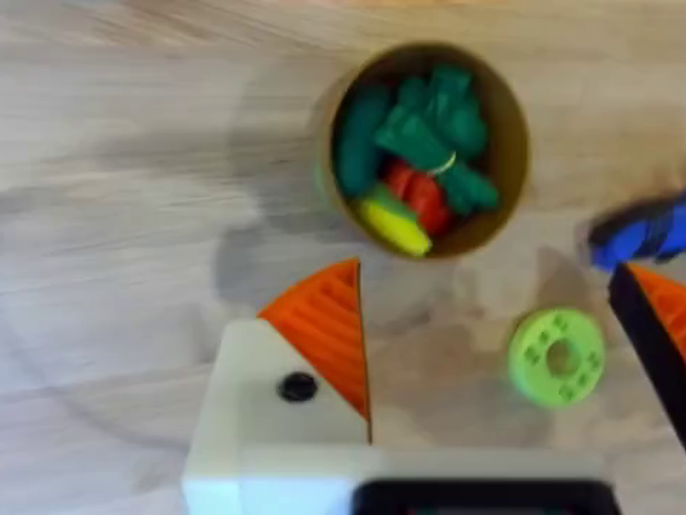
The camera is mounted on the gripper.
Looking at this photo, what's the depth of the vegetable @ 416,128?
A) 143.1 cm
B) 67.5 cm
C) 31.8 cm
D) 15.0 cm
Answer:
C
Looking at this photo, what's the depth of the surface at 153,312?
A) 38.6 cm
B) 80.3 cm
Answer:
A
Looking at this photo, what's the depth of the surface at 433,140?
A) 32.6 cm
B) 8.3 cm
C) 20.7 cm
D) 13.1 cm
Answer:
A
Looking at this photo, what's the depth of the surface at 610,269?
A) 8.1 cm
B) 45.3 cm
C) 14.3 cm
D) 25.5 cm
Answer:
B
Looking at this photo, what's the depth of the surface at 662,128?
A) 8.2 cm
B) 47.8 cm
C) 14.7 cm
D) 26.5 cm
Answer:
B
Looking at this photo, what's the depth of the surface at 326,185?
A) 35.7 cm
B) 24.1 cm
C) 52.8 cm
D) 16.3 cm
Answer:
A
